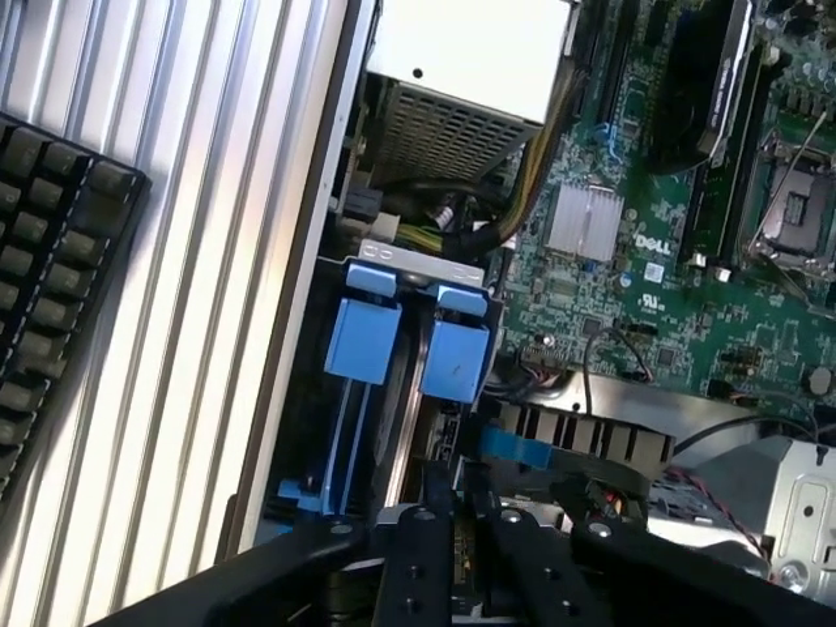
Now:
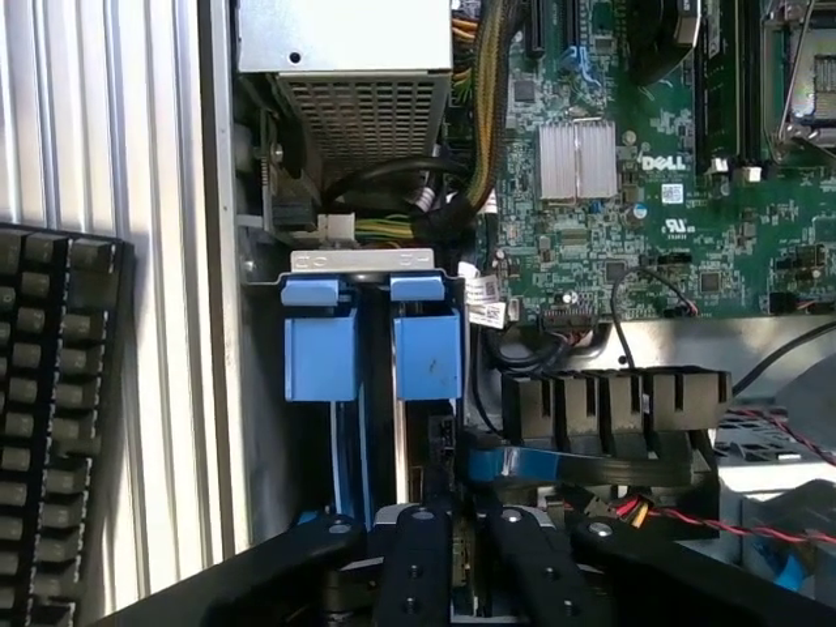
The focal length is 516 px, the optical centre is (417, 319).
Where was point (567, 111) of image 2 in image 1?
[586, 176]
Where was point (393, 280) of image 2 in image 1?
[443, 288]
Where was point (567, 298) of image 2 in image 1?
[547, 340]
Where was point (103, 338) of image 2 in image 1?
[98, 264]
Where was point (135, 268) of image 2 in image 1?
[146, 204]
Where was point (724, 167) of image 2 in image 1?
[702, 263]
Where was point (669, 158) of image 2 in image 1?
[659, 242]
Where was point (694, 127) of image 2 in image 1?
[684, 221]
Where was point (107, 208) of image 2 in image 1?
[133, 138]
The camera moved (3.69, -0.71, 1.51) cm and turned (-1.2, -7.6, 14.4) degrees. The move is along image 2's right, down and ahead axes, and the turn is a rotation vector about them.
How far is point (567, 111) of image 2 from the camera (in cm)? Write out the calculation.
Match in image 1: (586, 176)
Lens distortion: small
Corrected for the turn = (586, 176) rotated by (1.2, 7.6, -14.4) degrees = (621, 108)
Disparity in x = 621 - 567 = 54 px
Pixels from centre = 621 - 417 = 204 px
Depth = (focal length × move right - pixels from centre × move ahead) / disparity = (516 × 3.69 - 204 × 1.51) / 54 = (1904.04 - 308.04) / 54 = 1596 / 54 = 29.6 cm
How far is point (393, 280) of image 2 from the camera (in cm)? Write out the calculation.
Match in image 1: (443, 288)
Lens distortion: small
Corrected for the turn = (443, 288) rotated by (1.2, 7.6, -14.4) degrees = (502, 262)
Disparity in x = 502 - 393 = 109 px
Pixels from centre = 502 - 417 = 85 px
Depth = (focal length × move right - pixels from centre × move ahead) / disparity = (516 × 3.69 - 85 × 1.51) / 109 = (1904.04 - 128.35) / 109 = 1775.69 / 109 = 16.3 cm
